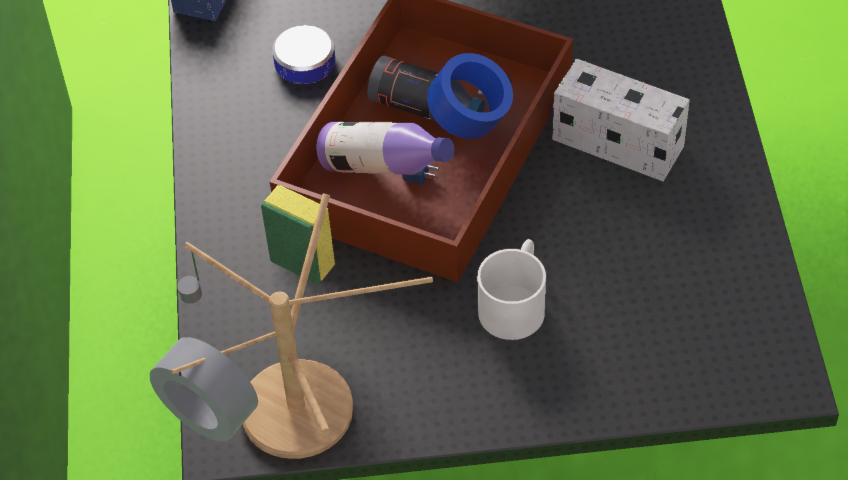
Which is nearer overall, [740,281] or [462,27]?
[740,281]

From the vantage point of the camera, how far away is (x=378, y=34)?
8.329 feet

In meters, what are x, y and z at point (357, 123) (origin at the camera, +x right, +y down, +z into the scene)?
(-0.086, -0.150, 2.405)

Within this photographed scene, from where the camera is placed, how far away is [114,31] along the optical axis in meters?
3.514

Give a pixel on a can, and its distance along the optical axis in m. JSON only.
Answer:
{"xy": [304, 54], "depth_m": 2.546}

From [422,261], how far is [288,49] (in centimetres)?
39.9

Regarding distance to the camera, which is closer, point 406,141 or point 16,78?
point 406,141

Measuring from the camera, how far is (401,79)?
2.475 meters

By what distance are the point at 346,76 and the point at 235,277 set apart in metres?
0.489

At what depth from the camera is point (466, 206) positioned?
2.417 meters

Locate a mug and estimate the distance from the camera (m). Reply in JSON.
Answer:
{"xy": [512, 292], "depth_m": 2.329}

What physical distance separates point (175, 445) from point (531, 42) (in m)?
0.910

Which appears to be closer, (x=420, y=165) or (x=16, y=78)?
(x=420, y=165)

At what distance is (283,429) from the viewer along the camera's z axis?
220.7 centimetres

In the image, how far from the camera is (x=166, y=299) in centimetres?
313.1

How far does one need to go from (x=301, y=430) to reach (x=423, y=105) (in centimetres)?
50.3

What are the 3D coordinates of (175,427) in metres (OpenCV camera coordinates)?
(-0.397, 0.299, 2.976)

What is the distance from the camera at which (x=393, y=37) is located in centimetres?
259.9

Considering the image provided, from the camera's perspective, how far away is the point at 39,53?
3.082 meters
